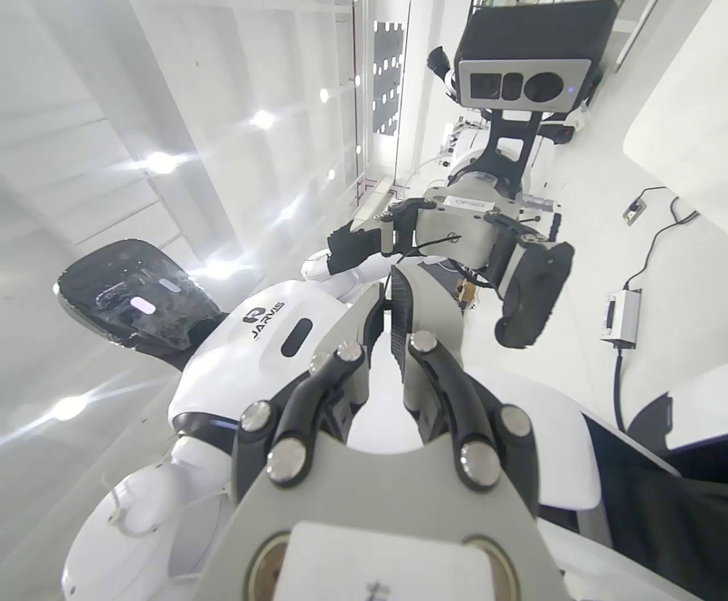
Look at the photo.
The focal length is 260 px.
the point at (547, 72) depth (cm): 12
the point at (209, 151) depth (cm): 399
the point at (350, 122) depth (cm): 668
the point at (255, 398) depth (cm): 34
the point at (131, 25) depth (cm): 309
